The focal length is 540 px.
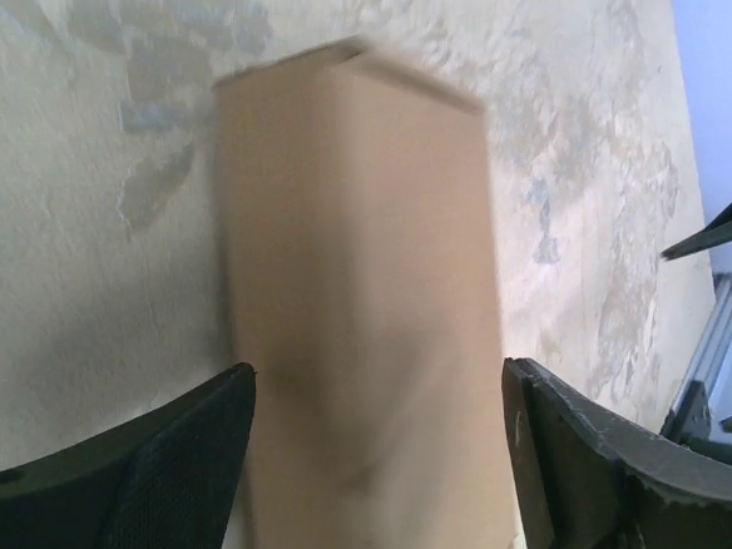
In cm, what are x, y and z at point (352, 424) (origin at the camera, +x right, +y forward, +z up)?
(-0.3, 14.5, -4.0)

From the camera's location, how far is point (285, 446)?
0.516ft

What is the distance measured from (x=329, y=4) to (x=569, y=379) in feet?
0.90

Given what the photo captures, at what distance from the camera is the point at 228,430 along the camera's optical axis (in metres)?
0.12

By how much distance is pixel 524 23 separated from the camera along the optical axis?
319mm

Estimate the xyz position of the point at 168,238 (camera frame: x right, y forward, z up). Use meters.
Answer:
(-0.061, 0.174, 0.011)

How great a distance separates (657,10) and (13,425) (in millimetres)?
574

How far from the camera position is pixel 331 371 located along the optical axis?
0.15 m

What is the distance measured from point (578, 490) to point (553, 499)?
0.051ft

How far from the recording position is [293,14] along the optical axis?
0.676 feet

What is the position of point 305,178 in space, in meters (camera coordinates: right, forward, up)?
(-0.016, 0.148, 0.026)

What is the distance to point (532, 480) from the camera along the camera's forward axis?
0.11 m

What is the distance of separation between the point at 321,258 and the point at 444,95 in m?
0.07

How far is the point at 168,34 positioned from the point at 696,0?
58.8 cm

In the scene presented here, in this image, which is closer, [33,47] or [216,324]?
[33,47]

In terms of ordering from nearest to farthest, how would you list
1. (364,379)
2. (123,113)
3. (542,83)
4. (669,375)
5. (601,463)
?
(601,463) < (364,379) < (123,113) < (542,83) < (669,375)

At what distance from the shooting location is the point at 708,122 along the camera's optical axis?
582 mm

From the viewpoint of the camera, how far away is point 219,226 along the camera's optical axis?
0.607 feet

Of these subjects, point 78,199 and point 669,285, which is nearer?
point 78,199

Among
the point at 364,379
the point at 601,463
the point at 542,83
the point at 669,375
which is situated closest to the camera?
the point at 601,463

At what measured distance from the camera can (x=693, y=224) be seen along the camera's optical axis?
55.9cm

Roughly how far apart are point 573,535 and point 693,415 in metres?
0.53

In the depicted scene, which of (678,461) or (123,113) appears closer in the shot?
(678,461)
